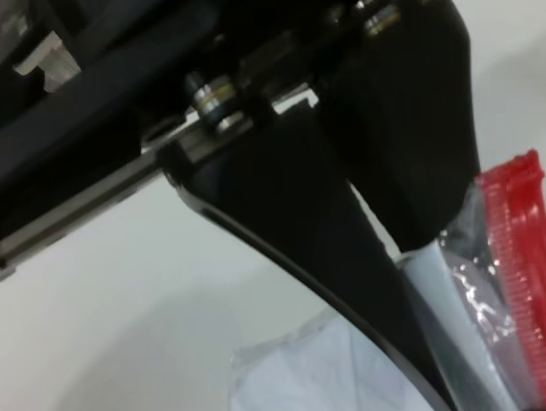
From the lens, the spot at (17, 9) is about 1295 mm away.
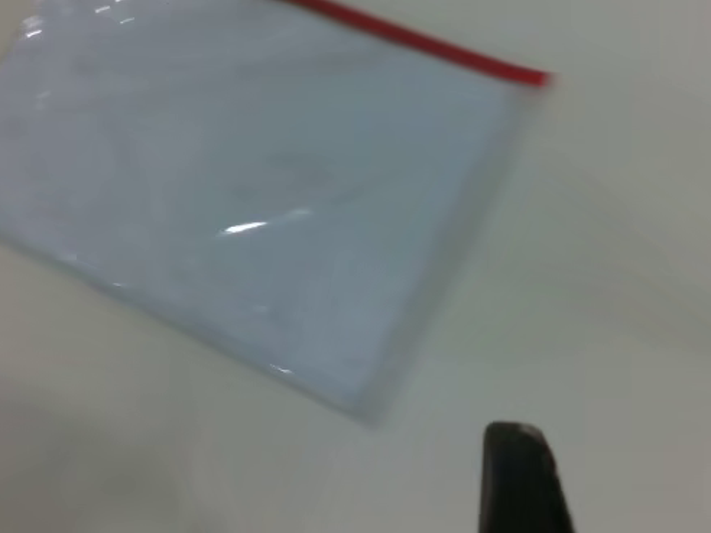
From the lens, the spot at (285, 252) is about 489 mm away.
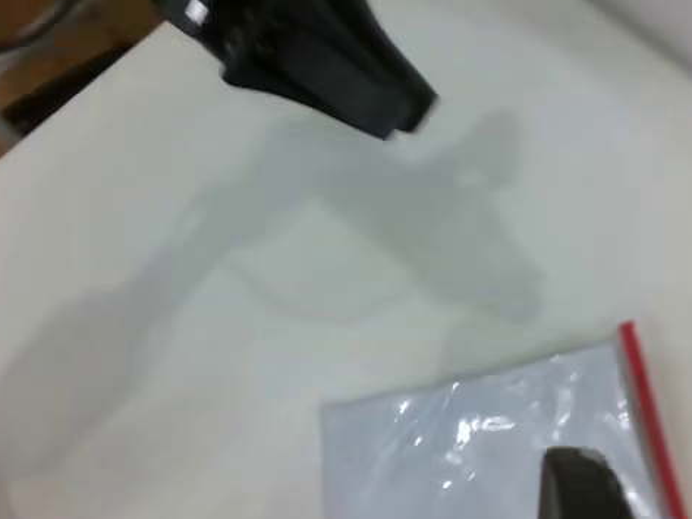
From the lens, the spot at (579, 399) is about 585 mm away.
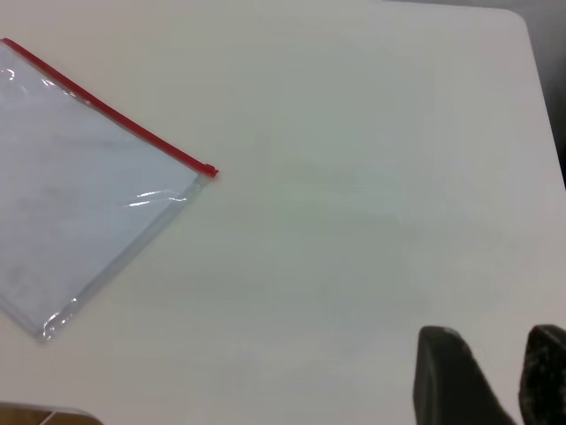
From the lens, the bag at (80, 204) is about 549 mm away.
